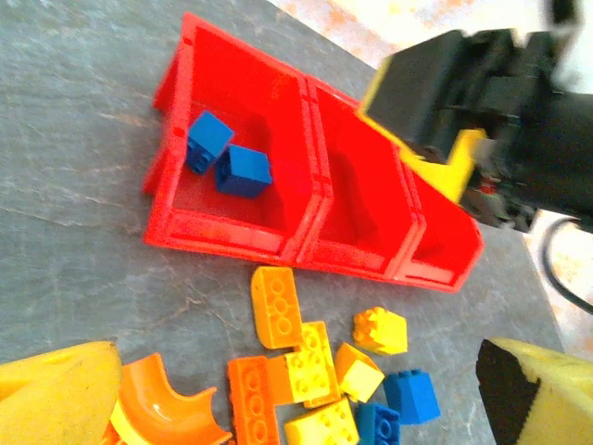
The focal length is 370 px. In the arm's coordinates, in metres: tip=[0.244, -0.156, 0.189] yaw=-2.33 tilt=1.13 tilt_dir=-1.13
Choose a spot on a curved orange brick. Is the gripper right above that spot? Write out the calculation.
Curved orange brick: at (168, 417)
Where the gripper would land: (127, 405)
Gap right in the image: about 0.026 m
Gap up in the image: about -0.004 m
Image right, in the arm's axes = (cos(yaw), sin(yaw)) = (cos(-2.33), sin(-2.33)) = (-0.688, -0.725)
Image up, in the arm's axes = (-sin(yaw), cos(yaw)) = (0.725, -0.688)
Move = gap right * image right + gap up * image up = 0.026 * (-0.688, -0.725) + (-0.004) * (0.725, -0.688) = (-0.021, -0.016) m
Goal = tip + move = (0.244, -0.156) + (-0.021, -0.016) = (0.223, -0.172) m
Distance to move = sqrt((-0.021)^2 + (-0.016)^2) = 0.026 m
Lined up (within 0.02 m)? 0.026 >= 0.02, so no
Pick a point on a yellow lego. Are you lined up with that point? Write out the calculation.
Yellow lego: at (361, 375)
Where the gripper would land: (127, 405)
Gap right in the image: about 0.181 m
Gap up in the image: about 0.032 m
Image right, in the arm's axes = (cos(yaw), sin(yaw)) = (cos(-2.33), sin(-2.33)) = (-0.688, -0.725)
Image up, in the arm's axes = (-sin(yaw), cos(yaw)) = (0.725, -0.688)
Move = gap right * image right + gap up * image up = 0.181 * (-0.688, -0.725) + 0.032 * (0.725, -0.688) = (-0.101, -0.153) m
Goal = tip + move = (0.244, -0.156) + (-0.101, -0.153) = (0.143, -0.309) m
Distance to move = sqrt((-0.101)^2 + (-0.153)^2) = 0.183 m
Lined up (within 0.02 m)? 0.183 >= 0.02, so no
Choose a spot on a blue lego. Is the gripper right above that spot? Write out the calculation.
Blue lego: at (410, 394)
Where the gripper would land: (127, 405)
Gap right in the image: about 0.236 m
Gap up in the image: about 0.021 m
Image right, in the arm's axes = (cos(yaw), sin(yaw)) = (cos(-2.33), sin(-2.33)) = (-0.688, -0.725)
Image up, in the arm's axes = (-sin(yaw), cos(yaw)) = (0.725, -0.688)
Move = gap right * image right + gap up * image up = 0.236 * (-0.688, -0.725) + 0.021 * (0.725, -0.688) = (-0.147, -0.186) m
Goal = tip + move = (0.244, -0.156) + (-0.147, -0.186) = (0.097, -0.342) m
Distance to move = sqrt((-0.147)^2 + (-0.186)^2) = 0.237 m
Lined up (within 0.02 m)? 0.237 >= 0.02, so no
